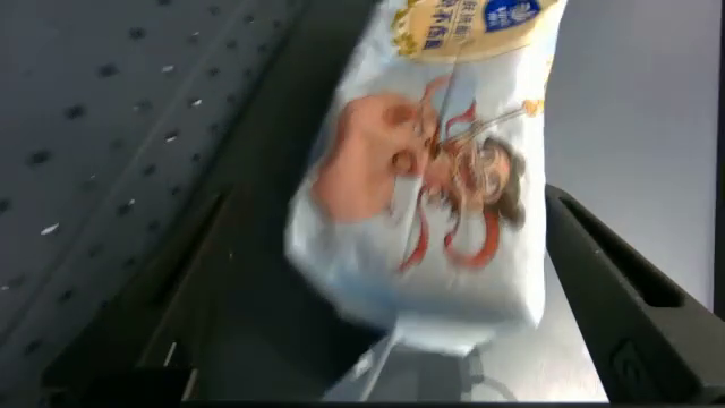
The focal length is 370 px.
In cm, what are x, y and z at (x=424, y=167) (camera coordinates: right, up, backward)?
(1.7, 1.1, -10.0)

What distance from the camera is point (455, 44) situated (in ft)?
0.394

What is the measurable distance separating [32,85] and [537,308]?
224 mm

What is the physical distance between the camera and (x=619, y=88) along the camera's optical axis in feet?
0.708

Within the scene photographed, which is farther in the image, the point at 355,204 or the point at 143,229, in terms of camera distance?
the point at 143,229

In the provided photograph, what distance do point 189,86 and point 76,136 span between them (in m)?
0.076

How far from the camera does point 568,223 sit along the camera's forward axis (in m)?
0.103

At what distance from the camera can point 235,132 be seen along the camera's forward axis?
267 mm

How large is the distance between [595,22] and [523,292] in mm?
240

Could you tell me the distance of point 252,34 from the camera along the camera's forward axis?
0.906 ft

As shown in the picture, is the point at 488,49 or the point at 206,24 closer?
the point at 488,49

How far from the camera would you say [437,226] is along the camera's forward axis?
0.312ft

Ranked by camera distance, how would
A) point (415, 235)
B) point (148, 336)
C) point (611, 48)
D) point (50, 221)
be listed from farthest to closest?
point (611, 48), point (50, 221), point (415, 235), point (148, 336)

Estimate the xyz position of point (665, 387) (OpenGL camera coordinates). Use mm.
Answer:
(58, -34, -70)

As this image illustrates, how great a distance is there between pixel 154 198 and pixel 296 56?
14.8cm

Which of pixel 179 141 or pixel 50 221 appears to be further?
pixel 179 141

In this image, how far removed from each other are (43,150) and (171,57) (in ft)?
0.292

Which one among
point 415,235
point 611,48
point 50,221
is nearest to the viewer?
point 415,235

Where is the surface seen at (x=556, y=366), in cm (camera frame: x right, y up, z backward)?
(9.0, -7.3, -17.0)

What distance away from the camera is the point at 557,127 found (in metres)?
0.213

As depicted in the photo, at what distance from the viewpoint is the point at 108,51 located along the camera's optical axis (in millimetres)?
193

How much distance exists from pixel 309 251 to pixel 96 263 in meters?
0.177

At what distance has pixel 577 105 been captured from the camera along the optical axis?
0.712ft
